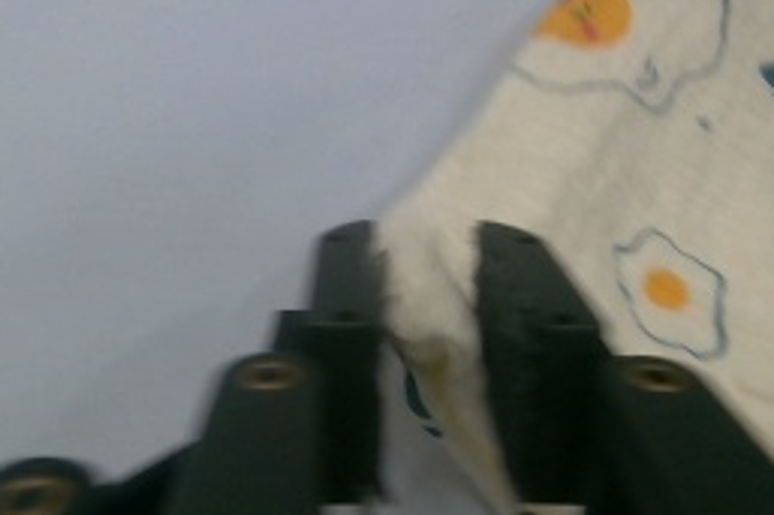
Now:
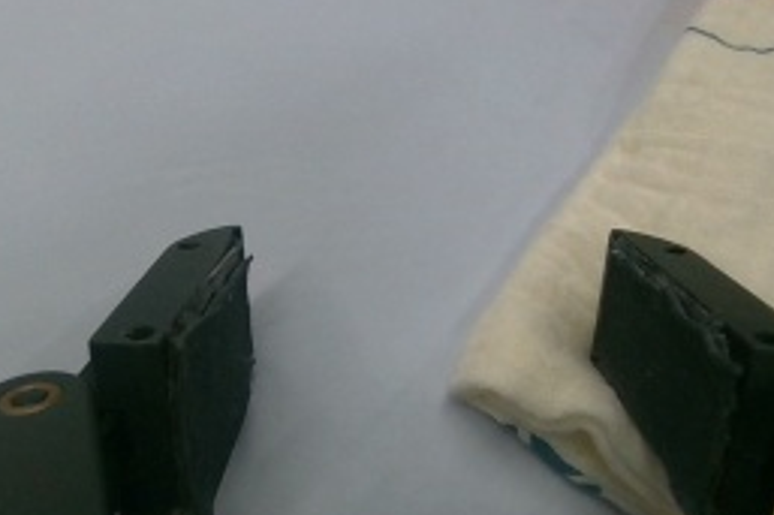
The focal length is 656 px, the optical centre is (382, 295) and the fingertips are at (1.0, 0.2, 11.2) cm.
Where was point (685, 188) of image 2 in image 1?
[501, 198]
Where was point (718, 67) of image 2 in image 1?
[532, 98]
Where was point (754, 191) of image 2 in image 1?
[551, 204]
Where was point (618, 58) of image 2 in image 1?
[448, 104]
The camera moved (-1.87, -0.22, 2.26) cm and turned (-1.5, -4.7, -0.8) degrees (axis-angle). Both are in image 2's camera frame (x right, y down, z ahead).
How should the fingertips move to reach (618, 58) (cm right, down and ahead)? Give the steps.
Same point in image 1: (448, 104)
Lens distortion: small
Without the rotation = (448, 104) rotated by (1.5, 4.7, 0.8) degrees = (507, 84)
Disparity in x = 507 − 618 = -111 px
Pixels from centre = 507 − 382 = 125 px
Depth = (focal length × move right − pixels from centre × move ahead) ÷ disparity = (656 × (-1.87) − 125 × 2.26) ÷ (-111) = (-1226.72 − 282.5) ÷ (-111) = -1509.22 ÷ (-111) = 13.6 cm
Right of the camera = (x − centre x) × depth ÷ focal length = (618 − 382) × 13.6 ÷ 656 = 4.9 cm
Down from the camera = (y − centre y) × depth ÷ focal length = (58 − 295) × 13.6 ÷ 656 = -4.9 cm
Offset = (right, down, depth) − fingertips = (4.9, -4.9, 13.6) − (1.0, 0.2, 11.2) = (3.9, -5.1, 2.4) cm
If I closed now, would that point be between the fingertips? no
